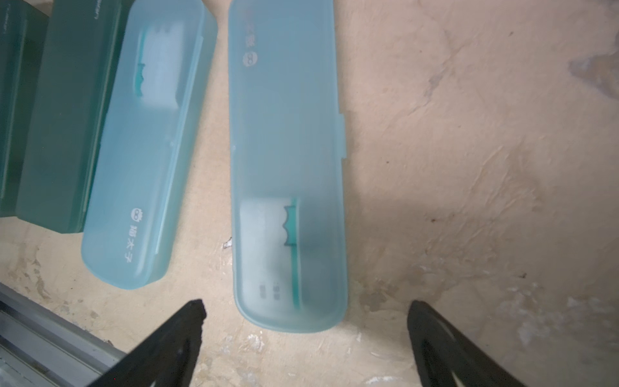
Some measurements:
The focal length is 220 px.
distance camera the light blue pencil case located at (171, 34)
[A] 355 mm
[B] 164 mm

[B] 164 mm

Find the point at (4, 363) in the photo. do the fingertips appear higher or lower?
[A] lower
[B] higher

[B] higher

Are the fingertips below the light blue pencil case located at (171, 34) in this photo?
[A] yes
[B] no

[A] yes

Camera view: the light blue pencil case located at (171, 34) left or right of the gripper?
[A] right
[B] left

[B] left

